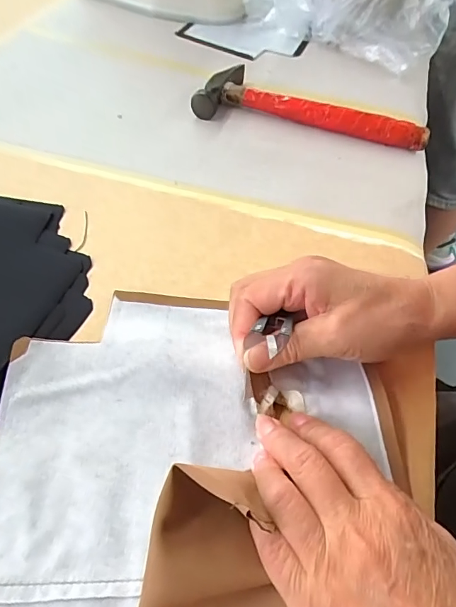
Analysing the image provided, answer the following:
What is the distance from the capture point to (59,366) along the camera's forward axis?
0.28 metres

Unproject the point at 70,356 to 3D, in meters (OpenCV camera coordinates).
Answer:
(-0.102, 0.035, 0.283)

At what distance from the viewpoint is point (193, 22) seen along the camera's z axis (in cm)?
61.8

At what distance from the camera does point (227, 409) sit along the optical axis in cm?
27.2

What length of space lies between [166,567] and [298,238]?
0.860 feet

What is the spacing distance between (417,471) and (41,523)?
21.6 cm

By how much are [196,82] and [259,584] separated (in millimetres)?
502

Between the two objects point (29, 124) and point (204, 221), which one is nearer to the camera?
point (204, 221)

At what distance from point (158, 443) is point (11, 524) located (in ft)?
0.28

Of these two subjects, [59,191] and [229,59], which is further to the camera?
[229,59]

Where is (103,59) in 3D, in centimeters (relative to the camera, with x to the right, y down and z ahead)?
(-15.7, -30.8, 55.1)

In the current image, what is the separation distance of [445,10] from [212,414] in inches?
23.11

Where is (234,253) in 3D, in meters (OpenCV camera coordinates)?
(0.005, -0.041, 0.360)

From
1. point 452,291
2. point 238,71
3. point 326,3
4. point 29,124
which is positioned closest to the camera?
point 452,291

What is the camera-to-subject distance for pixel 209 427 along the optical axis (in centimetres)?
26.7

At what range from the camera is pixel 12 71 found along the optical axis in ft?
1.61

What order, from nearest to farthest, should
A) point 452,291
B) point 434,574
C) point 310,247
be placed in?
1. point 434,574
2. point 452,291
3. point 310,247

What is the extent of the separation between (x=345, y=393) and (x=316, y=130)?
0.32 metres

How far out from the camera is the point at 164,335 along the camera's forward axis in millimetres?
298

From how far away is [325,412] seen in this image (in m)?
0.27

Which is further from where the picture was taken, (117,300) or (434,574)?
(117,300)

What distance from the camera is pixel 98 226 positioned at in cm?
36.6

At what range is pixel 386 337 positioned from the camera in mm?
252
